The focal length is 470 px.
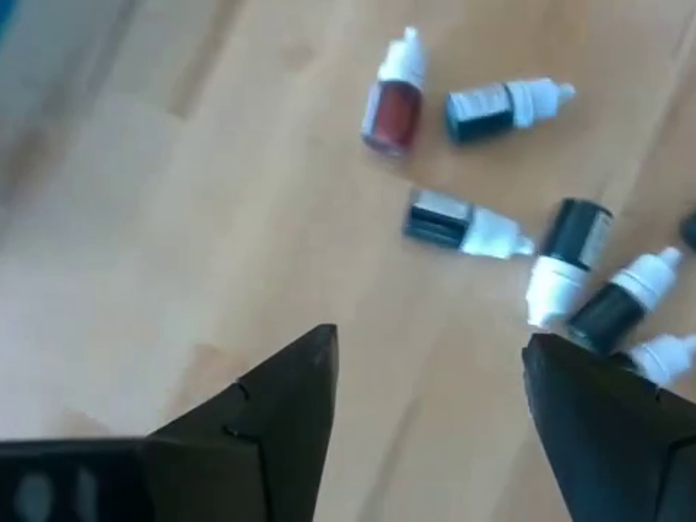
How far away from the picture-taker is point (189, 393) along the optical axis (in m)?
0.20

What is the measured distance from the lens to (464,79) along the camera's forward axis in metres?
0.19

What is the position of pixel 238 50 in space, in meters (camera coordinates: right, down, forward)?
(-0.046, -0.090, 0.206)

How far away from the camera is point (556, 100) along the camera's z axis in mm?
172

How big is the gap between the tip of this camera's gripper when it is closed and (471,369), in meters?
0.08

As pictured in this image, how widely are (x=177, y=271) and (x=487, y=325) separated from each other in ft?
0.42

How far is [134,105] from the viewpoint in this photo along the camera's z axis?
0.21 meters

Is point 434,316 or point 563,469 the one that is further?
point 434,316

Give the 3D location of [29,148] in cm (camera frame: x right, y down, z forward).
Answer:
(-13.7, -4.9, 21.6)

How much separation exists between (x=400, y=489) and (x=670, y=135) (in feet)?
0.58

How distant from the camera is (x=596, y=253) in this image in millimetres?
164

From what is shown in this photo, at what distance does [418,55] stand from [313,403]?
0.15 metres

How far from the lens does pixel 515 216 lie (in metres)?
0.18

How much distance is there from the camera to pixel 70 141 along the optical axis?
0.21 m

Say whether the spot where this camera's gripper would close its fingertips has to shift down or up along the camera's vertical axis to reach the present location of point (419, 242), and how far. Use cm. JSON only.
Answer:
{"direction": "up", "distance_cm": 2.7}

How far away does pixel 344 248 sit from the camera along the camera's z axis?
19.2 cm

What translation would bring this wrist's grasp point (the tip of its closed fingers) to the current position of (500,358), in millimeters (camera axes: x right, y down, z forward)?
(40, 18, 72)

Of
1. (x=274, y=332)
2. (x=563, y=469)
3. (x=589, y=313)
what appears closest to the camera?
(x=563, y=469)

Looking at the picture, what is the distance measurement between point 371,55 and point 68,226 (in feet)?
0.48

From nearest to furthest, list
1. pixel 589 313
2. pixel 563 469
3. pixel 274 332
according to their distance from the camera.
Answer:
pixel 563 469, pixel 589 313, pixel 274 332

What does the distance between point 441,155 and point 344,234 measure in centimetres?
5.1

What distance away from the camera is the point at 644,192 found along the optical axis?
0.18m

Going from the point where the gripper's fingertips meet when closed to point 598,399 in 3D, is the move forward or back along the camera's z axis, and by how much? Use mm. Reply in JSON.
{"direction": "back", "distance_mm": 36}

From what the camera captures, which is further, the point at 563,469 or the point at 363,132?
the point at 363,132

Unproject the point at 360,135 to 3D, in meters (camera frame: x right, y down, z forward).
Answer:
(0.006, -0.052, 0.195)
